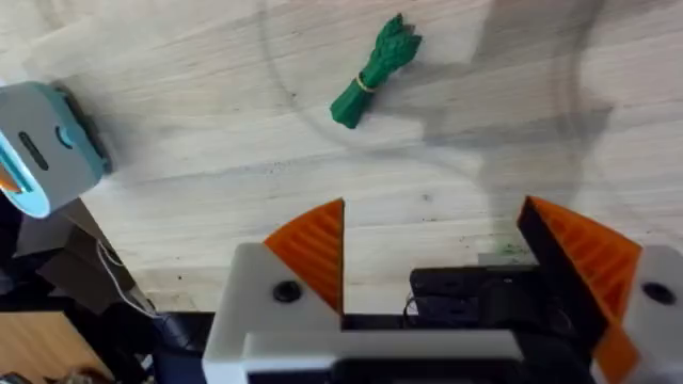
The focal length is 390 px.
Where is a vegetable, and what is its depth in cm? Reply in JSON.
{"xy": [376, 70], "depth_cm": 31.1}
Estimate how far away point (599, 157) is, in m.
0.316
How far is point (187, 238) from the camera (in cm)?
52.2
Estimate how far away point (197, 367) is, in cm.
61.0
